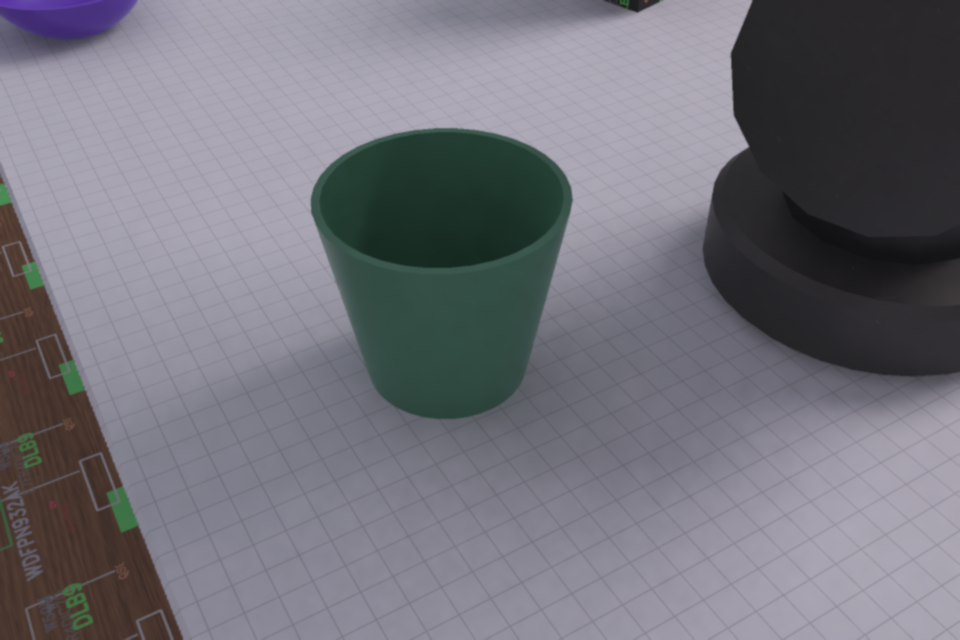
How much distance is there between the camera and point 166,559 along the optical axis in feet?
1.01

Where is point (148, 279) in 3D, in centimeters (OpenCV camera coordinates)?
(-14.2, -1.7, 41.6)

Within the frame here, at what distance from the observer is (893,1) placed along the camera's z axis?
29.7 centimetres

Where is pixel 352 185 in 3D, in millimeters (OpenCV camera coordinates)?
(-46, -48, 349)

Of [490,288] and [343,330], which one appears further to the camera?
[343,330]

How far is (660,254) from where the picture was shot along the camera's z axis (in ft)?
1.41

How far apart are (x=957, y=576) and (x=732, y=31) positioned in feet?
1.30

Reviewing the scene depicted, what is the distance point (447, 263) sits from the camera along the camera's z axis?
1.263ft

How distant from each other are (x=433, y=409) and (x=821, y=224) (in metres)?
0.17

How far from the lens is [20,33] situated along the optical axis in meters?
0.60

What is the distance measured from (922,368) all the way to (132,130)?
398mm

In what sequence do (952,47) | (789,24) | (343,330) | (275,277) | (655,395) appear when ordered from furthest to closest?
(275,277), (343,330), (655,395), (789,24), (952,47)

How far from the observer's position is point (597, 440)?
0.35m

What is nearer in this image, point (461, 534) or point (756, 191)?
point (461, 534)

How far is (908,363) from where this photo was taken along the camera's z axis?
1.184 ft

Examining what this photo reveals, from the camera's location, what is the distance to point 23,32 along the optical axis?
0.60 m

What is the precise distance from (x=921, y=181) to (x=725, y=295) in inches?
3.78
